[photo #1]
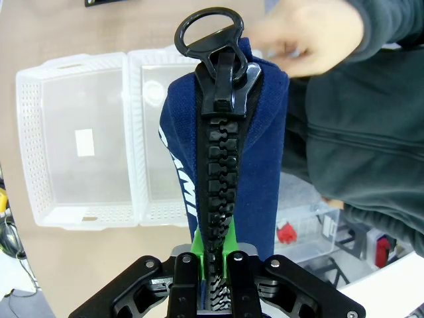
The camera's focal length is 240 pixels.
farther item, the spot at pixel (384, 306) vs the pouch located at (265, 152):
the spot at pixel (384, 306)
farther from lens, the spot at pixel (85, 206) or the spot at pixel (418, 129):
the spot at pixel (85, 206)
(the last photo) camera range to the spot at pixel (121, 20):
37.3 centimetres
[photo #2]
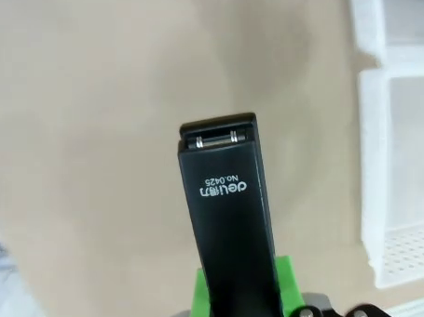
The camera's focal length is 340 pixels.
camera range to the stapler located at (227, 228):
11.5 centimetres
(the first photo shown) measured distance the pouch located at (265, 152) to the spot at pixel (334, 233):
172.5 centimetres
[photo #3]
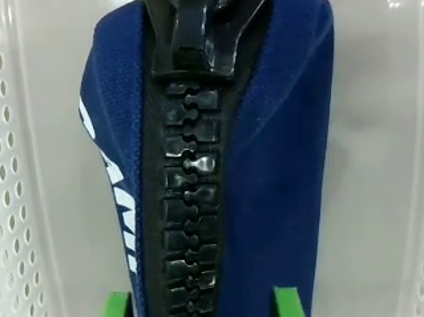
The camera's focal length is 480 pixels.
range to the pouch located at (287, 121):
13.4 centimetres
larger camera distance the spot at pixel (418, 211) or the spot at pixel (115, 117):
the spot at pixel (418, 211)
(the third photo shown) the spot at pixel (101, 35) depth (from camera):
12.9 centimetres
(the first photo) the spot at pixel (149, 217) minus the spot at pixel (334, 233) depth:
-113.0 centimetres
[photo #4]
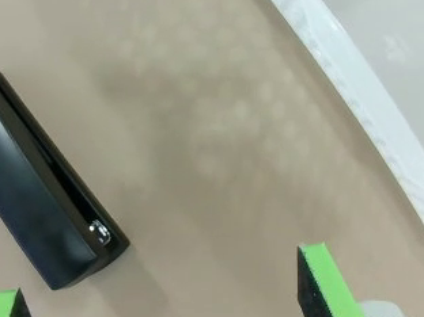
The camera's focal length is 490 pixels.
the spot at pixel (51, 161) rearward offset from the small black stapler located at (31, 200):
3.7 centimetres
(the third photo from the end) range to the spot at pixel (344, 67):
28.8 centimetres
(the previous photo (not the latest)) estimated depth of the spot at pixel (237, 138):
12.1 centimetres
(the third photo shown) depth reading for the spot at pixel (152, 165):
11.9 centimetres
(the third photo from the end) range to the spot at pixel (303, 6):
26.9 centimetres
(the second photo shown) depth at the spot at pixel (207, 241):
11.7 centimetres
